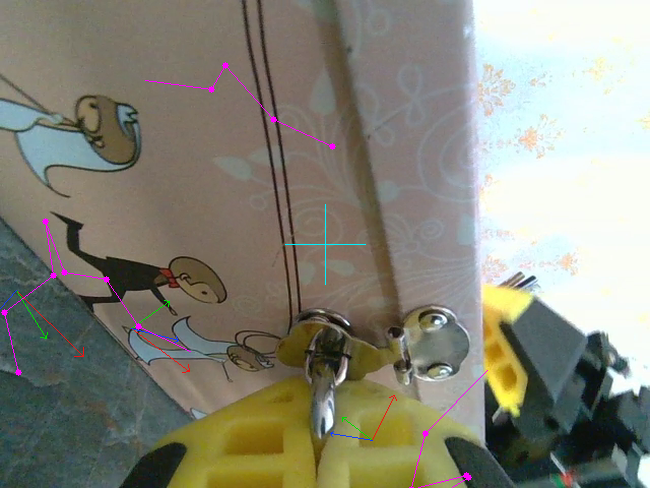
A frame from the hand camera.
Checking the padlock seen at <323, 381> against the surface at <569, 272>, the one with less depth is the padlock seen at <323, 381>.
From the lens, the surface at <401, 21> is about 4.6 cm away.
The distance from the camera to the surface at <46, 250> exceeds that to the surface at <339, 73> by 2.6 cm.
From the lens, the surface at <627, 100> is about 44.1 cm away.
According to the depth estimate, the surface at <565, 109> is 45.6 cm from the camera.
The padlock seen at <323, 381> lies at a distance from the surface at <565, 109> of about 50.9 cm.
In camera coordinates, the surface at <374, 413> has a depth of 7.0 cm.
